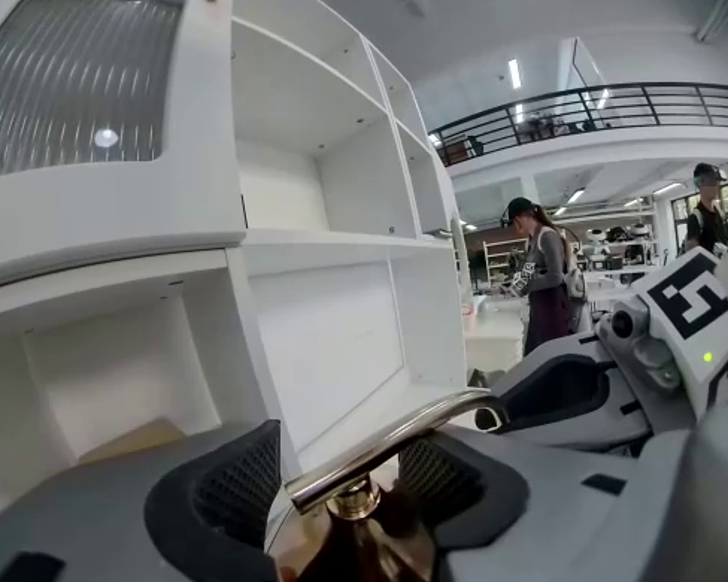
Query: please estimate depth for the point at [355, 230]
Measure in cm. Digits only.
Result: 57.4
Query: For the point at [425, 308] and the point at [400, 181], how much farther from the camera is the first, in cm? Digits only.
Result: 33.9
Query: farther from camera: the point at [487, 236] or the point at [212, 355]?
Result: point at [487, 236]
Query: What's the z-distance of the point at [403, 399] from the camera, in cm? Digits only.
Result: 77.0
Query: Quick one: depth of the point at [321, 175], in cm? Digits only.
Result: 60.4
